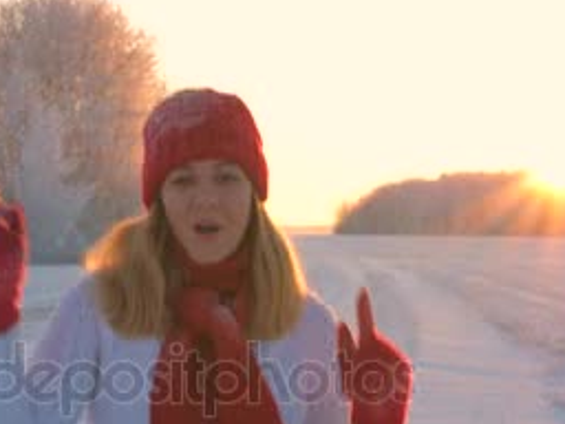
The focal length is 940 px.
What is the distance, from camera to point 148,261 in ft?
5.90

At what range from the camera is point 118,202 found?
109ft

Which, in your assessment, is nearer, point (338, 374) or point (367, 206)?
point (338, 374)

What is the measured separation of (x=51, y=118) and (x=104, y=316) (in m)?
28.0

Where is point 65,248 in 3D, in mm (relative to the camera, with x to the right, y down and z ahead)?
(-6635, 1108, 28354)

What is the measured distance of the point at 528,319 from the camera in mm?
11801

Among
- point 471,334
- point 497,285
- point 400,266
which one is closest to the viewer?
point 471,334

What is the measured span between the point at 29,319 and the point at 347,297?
4412mm

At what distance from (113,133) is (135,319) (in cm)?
3183

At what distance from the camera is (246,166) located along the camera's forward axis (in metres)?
1.88

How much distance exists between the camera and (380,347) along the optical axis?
1.77 metres

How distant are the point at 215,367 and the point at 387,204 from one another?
55892 mm

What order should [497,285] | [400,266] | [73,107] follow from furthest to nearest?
[73,107] → [400,266] → [497,285]

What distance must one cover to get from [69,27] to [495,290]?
2208 centimetres

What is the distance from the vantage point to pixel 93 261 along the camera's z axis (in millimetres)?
1889

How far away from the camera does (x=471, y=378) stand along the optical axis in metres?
7.74

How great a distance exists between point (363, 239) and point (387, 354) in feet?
143

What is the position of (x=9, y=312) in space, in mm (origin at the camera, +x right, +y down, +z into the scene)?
(-496, 183, 1681)

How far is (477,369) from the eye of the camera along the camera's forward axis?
8.14m

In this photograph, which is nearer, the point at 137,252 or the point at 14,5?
the point at 137,252

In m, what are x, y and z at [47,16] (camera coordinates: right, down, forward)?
(-8.39, -6.97, 33.31)

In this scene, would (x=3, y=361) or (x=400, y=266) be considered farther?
(x=400, y=266)

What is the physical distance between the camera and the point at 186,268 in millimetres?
1844
